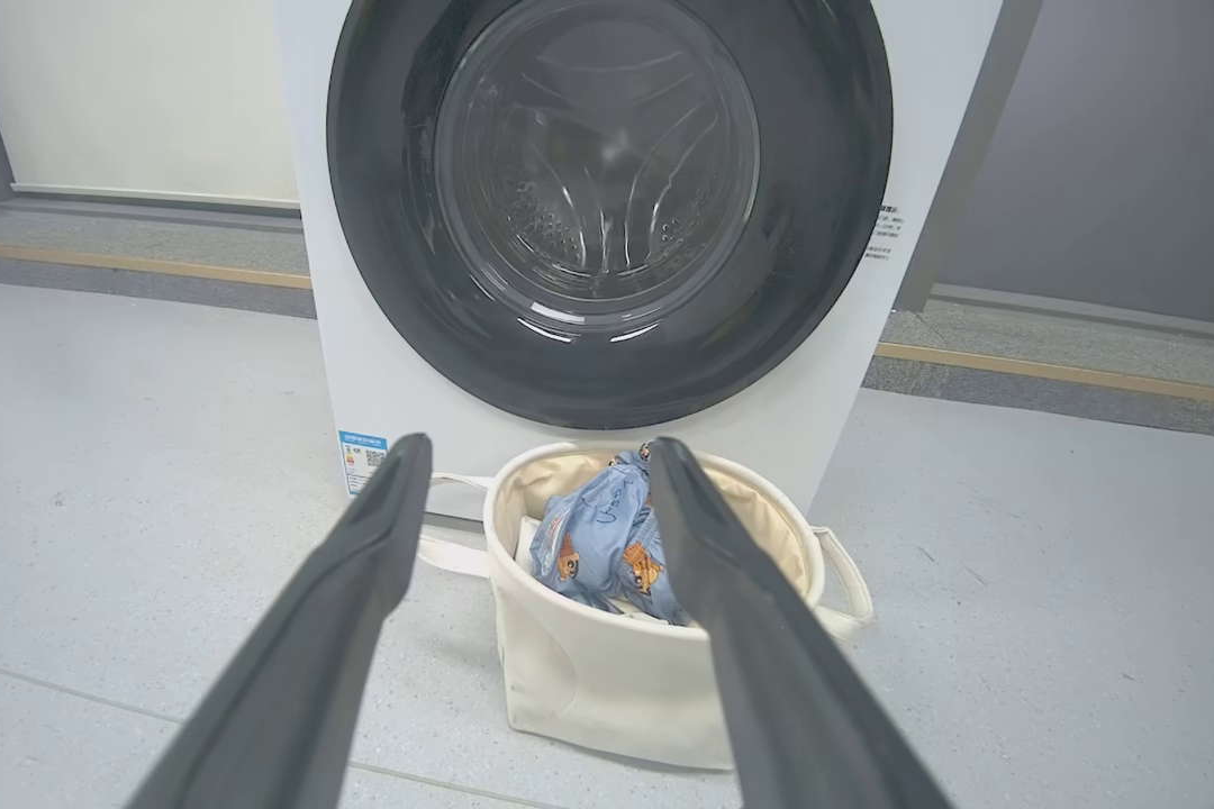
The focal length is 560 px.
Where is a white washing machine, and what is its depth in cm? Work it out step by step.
Position in the image: (618, 181)
Edges: (309, 254), (909, 254)
Span in pixels = 909 − 309 = 600 px
True span ≈ 59.9 cm
Distance from the camera = focal length × true span / span in pixels = 560 × 59.9 / 600 = 55.9 cm
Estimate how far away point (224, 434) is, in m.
0.982
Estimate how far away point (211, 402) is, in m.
1.063
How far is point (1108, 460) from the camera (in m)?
1.056
